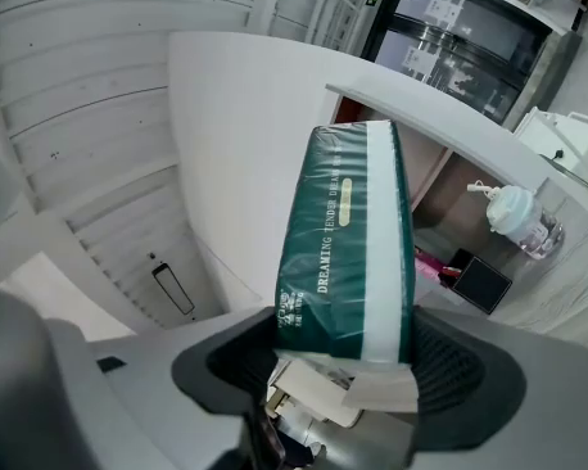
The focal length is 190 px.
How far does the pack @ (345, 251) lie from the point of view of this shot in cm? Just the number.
8.9

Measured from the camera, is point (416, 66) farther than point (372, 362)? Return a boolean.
true

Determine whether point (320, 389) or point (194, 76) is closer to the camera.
point (194, 76)

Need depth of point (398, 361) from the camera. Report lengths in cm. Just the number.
6.8

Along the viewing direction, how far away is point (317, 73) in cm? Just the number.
48.6

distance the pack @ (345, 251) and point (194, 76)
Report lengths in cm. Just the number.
139.7

